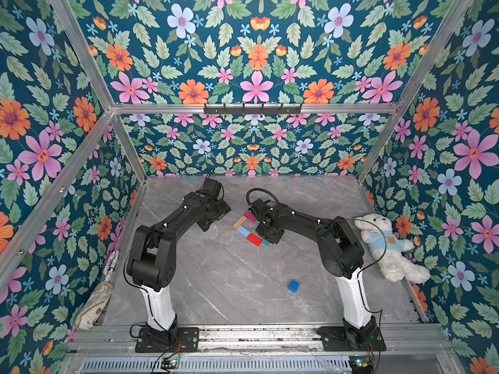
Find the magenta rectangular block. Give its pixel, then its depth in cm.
(248, 214), 106.2 cm
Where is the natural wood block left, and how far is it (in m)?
(243, 219), 1.048 m
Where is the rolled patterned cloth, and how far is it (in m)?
(91, 313), 0.779 m
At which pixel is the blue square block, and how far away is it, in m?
(293, 286), 0.859 m
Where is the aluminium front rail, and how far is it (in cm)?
(421, 338), 76.4 cm
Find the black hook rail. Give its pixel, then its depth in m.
(262, 110), 0.939 m
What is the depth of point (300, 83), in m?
0.881
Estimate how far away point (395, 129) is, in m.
1.000
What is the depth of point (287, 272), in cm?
90.8
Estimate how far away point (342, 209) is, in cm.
109.7
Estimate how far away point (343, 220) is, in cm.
58.2
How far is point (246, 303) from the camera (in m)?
0.837
